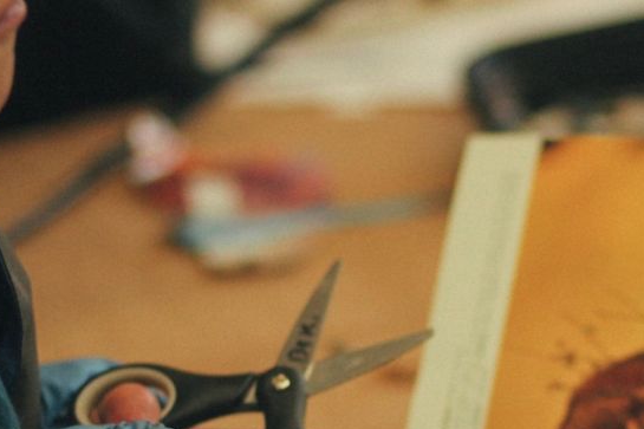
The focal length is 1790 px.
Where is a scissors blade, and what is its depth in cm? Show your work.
Location: (359, 361)
Edge pixels: (305, 387), (431, 332)
Apparent span = sqrt((431 - 305)**2 + (387 - 332)**2) = 137 px
Actual span ~ 5.7 cm
Distance from the camera = focal length * actual span / apparent span = 1790 * 5.7 / 137 = 74.5 cm
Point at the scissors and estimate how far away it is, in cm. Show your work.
Location: (271, 402)
Edge pixels: (89, 381), (425, 339)
Apparent span = sqrt((425 - 89)**2 + (381 - 339)**2) = 339 px
Actual span ~ 13.8 cm
Distance from the camera = focal length * actual span / apparent span = 1790 * 13.8 / 339 = 72.9 cm
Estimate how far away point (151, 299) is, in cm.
96.7
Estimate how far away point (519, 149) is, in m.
0.82
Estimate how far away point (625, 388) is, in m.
0.76
